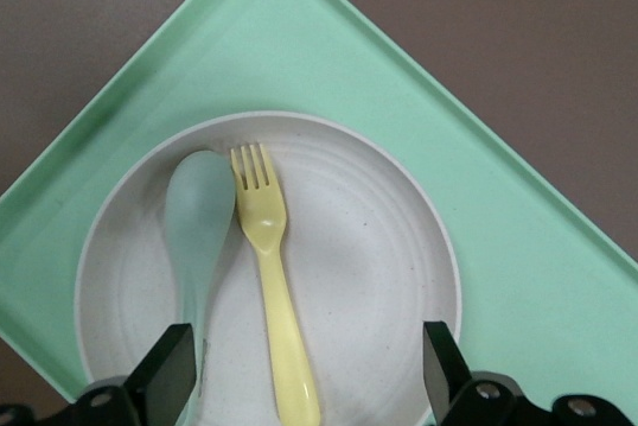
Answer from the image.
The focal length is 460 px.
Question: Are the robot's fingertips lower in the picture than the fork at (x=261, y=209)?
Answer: yes

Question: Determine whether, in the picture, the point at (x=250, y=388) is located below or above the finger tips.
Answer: below

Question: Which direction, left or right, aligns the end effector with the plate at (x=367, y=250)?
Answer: right

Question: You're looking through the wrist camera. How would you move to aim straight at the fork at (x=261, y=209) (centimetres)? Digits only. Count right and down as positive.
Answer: (-3.1, -3.0)

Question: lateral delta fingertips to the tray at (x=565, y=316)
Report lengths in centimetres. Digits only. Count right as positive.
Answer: +14.1

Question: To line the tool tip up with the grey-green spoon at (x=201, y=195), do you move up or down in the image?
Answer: up

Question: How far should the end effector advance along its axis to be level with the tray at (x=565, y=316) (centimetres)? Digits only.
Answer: 9.3

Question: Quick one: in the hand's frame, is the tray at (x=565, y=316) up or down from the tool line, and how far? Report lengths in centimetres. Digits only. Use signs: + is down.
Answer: +3.4

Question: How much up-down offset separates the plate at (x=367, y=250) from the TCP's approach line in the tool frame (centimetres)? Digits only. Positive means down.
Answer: -0.5

